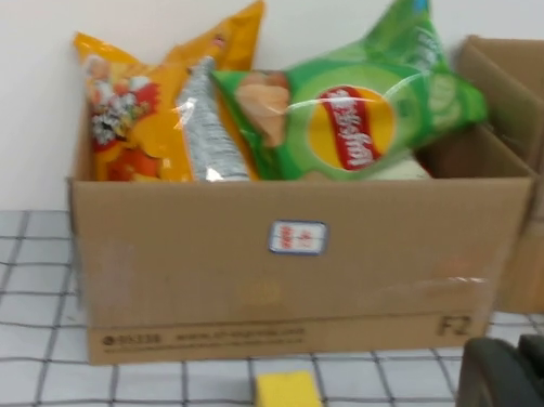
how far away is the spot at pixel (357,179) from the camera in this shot Roughly 0.476 m.
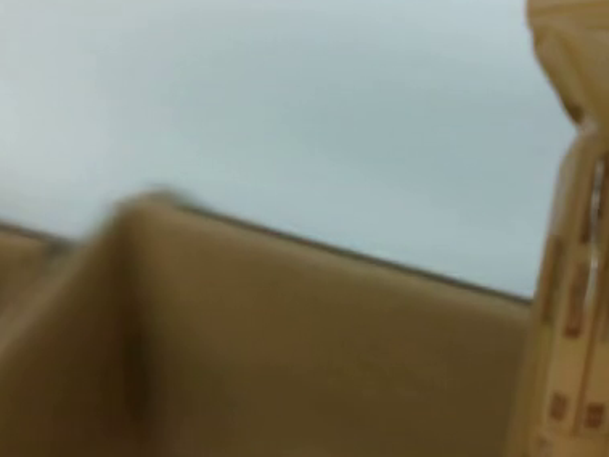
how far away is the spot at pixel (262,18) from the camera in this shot Roughly 0.241 m.
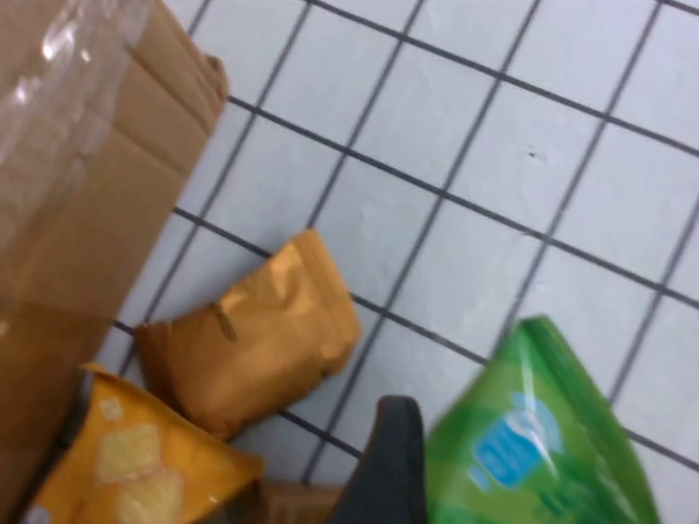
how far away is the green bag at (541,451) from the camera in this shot Roughly 0.136 m.
